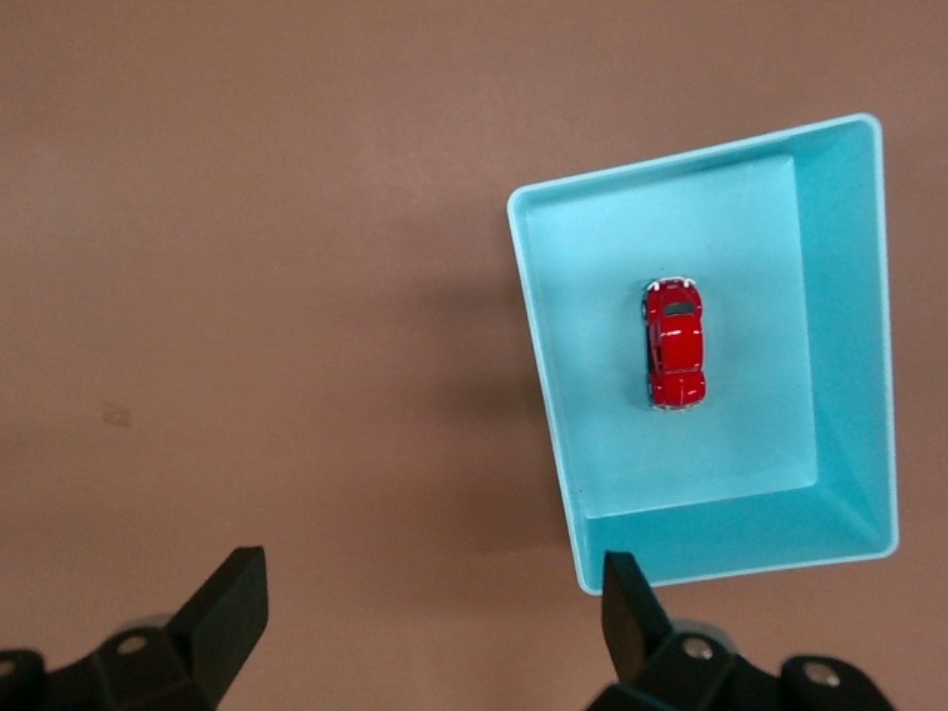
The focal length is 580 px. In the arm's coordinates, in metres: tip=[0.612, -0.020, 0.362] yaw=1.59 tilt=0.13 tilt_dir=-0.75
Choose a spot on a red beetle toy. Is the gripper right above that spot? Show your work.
Red beetle toy: at (676, 345)
Spot straight below the gripper: (496, 341)
Offset right in the picture ≈ 0.148 m
Offset up in the picture ≈ 0.004 m
Picture right, in the arm's axes = (cos(yaw), sin(yaw)) = (cos(1.59), sin(1.59)) = (-0.019, 1.000)
Picture up, in the arm's axes = (-sin(yaw), cos(yaw)) = (-1.000, -0.019)
Move = offset right * picture right + offset up * picture up = 0.148 * (-0.019, 1.000) + 0.004 * (-1.000, -0.019) = (-0.007, 0.148) m
Target = tip + move = (0.612, -0.020) + (-0.007, 0.148) = (0.605, 0.128) m
Distance to move = sqrt((-0.007)^2 + 0.148^2) = 0.148 m
Lined up (within 0.02 m)? 0.148 >= 0.02, so no
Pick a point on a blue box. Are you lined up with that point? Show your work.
Blue box: at (711, 452)
Spot straight below the gripper: (496, 341)
Offset right in the picture ≈ 0.195 m
Offset up in the picture ≈ -0.103 m
Picture right, in the arm's axes = (cos(yaw), sin(yaw)) = (cos(1.59), sin(1.59)) = (-0.019, 1.000)
Picture up, in the arm's axes = (-sin(yaw), cos(yaw)) = (-1.000, -0.019)
Move = offset right * picture right + offset up * picture up = 0.195 * (-0.019, 1.000) + (-0.103) * (-1.000, -0.019) = (0.099, 0.197) m
Target = tip + move = (0.612, -0.020) + (0.099, 0.197) = (0.711, 0.177) m
Distance to move = sqrt(0.099^2 + 0.197^2) = 0.220 m
Lined up (within 0.02 m)? 0.220 >= 0.02, so no
